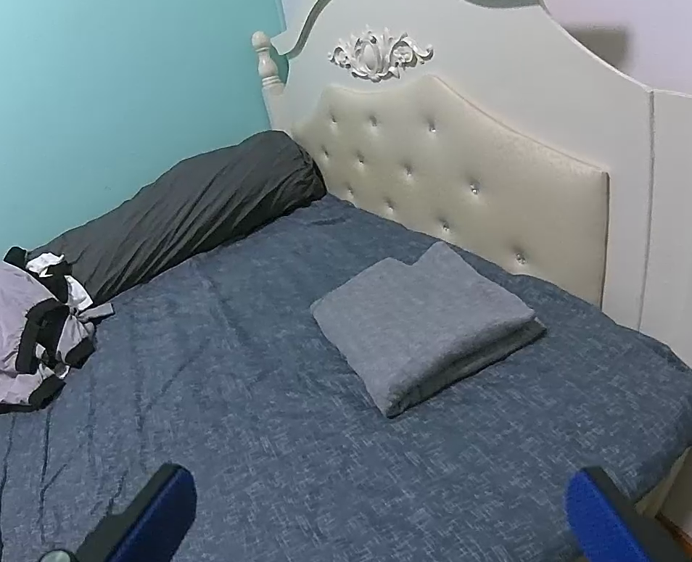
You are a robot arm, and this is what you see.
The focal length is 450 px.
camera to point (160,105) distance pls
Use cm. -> Roughly 132.4 cm from the viewpoint.
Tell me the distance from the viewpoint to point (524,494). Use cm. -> Estimated at 36.3 cm.
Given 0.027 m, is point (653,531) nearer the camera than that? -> Nope
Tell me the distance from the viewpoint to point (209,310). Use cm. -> Estimated at 91.6 cm.
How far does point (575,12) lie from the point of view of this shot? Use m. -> Depth: 0.488 m.
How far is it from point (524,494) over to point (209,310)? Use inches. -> Somewhere around 28.9 in.
